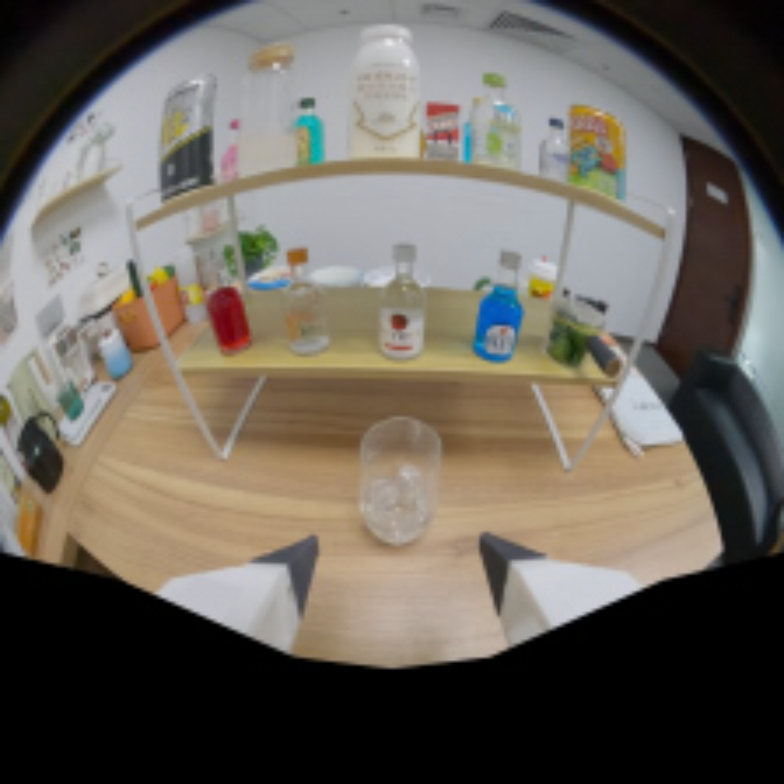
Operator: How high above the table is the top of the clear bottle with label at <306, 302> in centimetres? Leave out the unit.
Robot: 24.9
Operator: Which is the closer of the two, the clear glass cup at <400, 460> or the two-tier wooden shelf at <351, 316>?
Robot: clear glass cup
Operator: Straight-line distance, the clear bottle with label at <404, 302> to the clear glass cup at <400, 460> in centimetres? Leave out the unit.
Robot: 14.5
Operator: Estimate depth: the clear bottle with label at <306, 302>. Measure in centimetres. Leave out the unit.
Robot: 24.3
